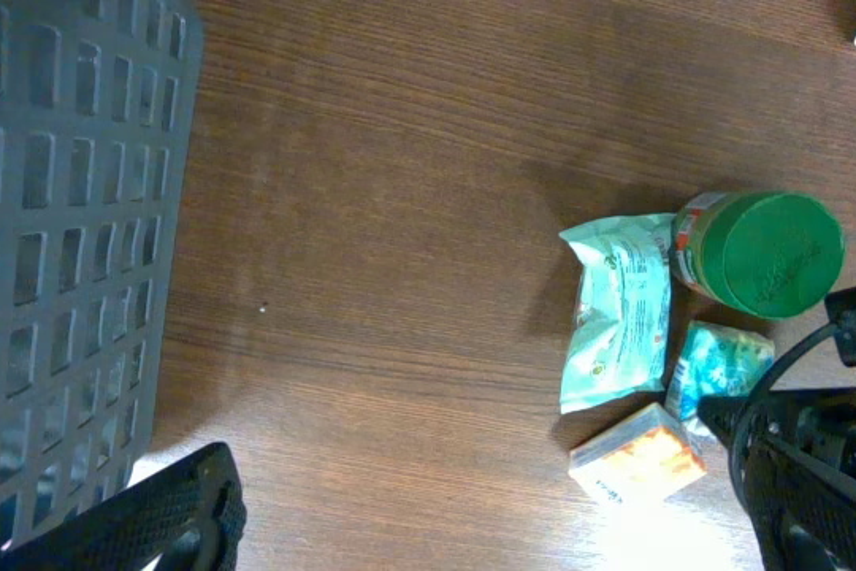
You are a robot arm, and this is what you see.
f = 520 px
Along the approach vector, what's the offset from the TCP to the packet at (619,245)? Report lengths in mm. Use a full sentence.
In the pointing direction, the distance still to close between the jaws and the packet at (619,245) is 207 millimeters.
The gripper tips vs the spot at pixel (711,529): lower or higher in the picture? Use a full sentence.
In the picture, the gripper tips appear higher than the spot at pixel (711,529).
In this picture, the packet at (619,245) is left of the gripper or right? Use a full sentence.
To center on the packet at (619,245), the arm must translate right.
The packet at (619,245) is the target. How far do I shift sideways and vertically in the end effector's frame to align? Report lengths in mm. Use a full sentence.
The sideways and vertical offset from the gripper's axis to the packet at (619,245) is 71 millimeters right and 37 millimeters down.
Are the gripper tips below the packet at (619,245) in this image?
Yes.
